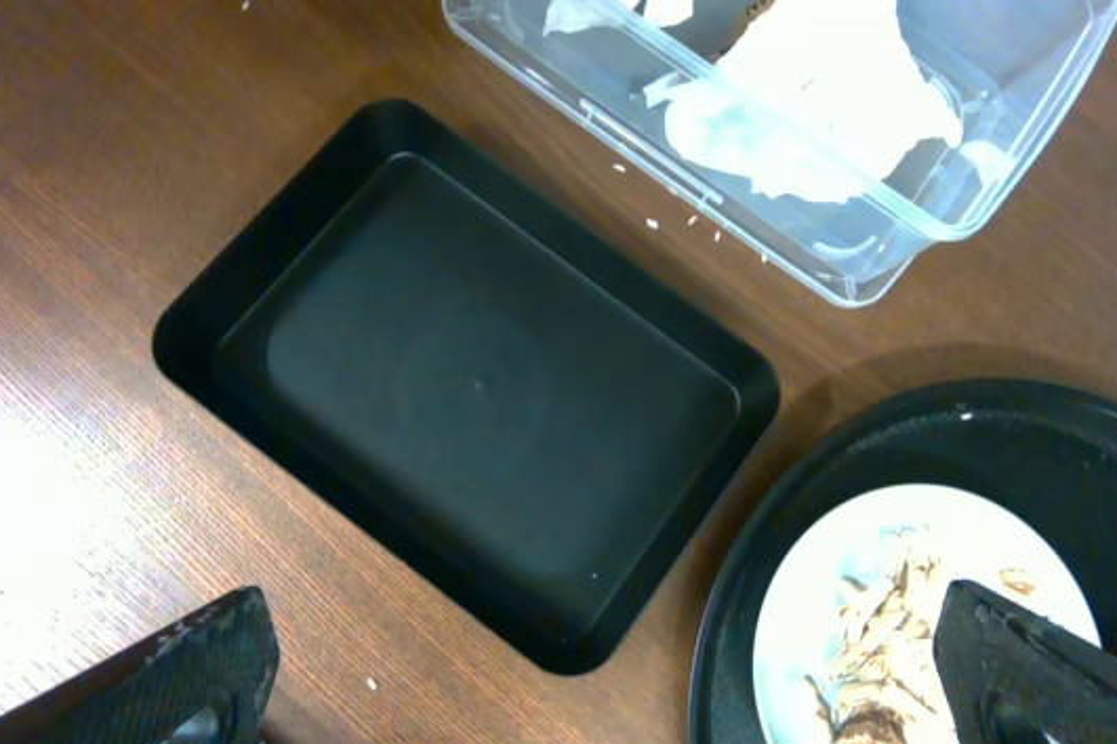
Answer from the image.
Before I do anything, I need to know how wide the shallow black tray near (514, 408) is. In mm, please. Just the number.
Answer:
198
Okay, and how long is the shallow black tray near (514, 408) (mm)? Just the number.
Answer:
278
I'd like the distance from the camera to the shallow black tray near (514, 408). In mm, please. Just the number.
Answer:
374
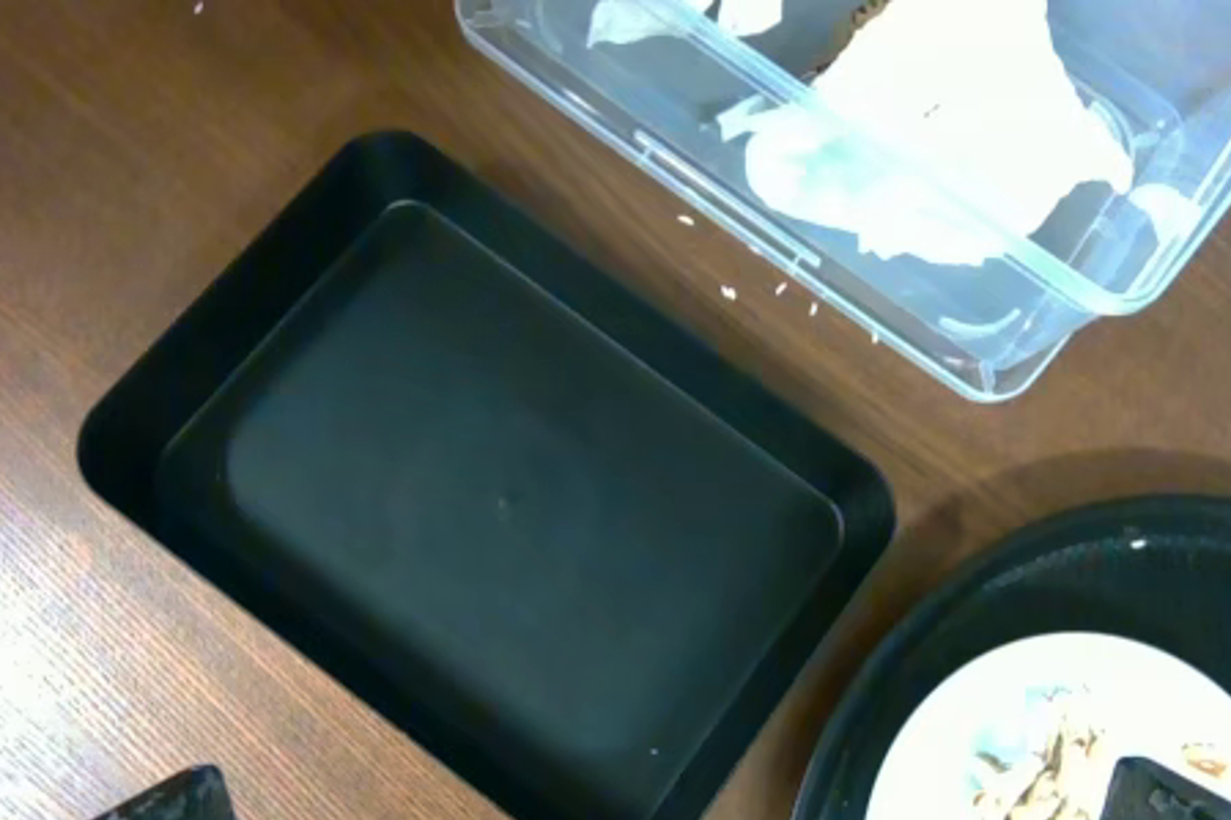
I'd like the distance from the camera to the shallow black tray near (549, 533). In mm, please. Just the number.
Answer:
374
